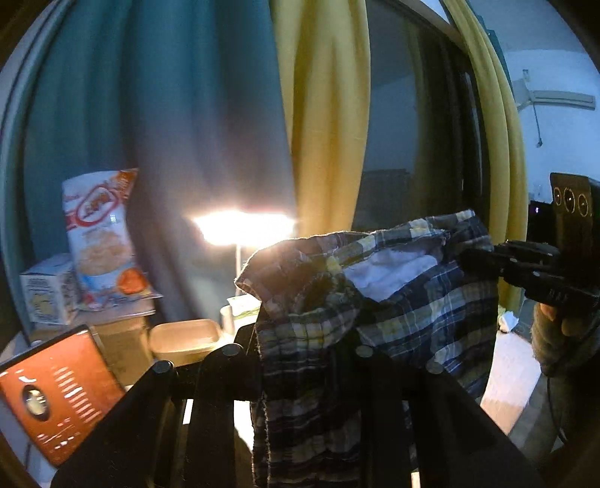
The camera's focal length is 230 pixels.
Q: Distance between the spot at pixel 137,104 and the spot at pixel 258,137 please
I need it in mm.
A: Around 291 mm.
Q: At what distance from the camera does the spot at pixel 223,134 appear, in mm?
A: Around 411 mm.
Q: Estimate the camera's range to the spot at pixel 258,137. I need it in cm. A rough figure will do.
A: Around 41 cm.
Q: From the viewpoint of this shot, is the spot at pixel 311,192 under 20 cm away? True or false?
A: False.
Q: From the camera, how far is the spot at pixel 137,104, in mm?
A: Around 328 mm.
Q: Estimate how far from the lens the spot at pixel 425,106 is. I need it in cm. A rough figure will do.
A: Around 101 cm.
